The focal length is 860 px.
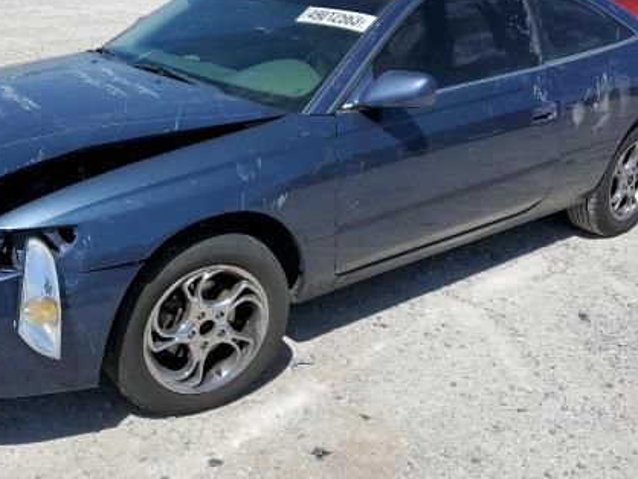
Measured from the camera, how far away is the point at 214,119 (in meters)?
3.27

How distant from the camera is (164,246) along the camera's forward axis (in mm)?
2982

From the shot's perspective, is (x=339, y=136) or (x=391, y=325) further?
(x=391, y=325)

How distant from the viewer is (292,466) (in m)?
3.07

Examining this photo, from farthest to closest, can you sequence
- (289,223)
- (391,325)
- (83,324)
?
(391,325), (289,223), (83,324)

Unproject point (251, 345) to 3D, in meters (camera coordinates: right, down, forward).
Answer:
(-0.27, 0.41, 3.38)

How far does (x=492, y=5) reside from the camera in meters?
4.19

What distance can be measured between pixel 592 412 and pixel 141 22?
293 cm

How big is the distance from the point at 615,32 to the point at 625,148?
2.15ft

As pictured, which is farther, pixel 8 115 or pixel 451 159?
pixel 451 159

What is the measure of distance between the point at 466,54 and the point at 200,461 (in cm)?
220

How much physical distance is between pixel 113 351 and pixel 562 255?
9.71 ft

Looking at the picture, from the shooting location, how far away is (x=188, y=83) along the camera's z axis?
369 centimetres

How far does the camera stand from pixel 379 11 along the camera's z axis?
3722mm

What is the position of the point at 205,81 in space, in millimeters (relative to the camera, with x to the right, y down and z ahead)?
(-495, -688, 3716)

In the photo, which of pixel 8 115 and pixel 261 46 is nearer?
pixel 8 115

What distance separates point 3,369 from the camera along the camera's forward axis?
277 centimetres

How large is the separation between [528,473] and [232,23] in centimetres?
237

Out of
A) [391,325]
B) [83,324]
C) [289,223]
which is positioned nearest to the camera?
[83,324]

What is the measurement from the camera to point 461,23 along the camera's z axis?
402 centimetres

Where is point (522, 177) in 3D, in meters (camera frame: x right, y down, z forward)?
(1.01, -0.31, 4.34)

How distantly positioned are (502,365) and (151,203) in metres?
1.79

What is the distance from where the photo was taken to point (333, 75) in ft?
11.6
